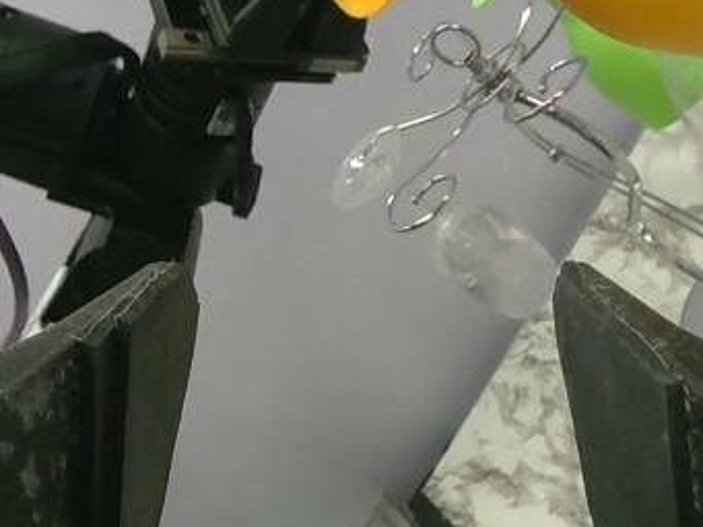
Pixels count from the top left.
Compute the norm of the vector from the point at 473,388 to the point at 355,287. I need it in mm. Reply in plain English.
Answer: My estimate is 193 millimetres.
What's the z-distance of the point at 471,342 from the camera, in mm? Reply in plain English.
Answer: 930 millimetres, roughly.
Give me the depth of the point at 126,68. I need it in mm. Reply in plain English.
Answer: Looks like 356 millimetres.
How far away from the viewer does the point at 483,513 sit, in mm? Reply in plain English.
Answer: Somewhere near 796 millimetres.
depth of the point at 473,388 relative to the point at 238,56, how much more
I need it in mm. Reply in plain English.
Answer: Roughly 660 millimetres.
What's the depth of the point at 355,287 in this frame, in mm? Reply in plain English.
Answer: Close to 870 millimetres.
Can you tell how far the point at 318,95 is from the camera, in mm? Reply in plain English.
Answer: Roughly 818 millimetres.
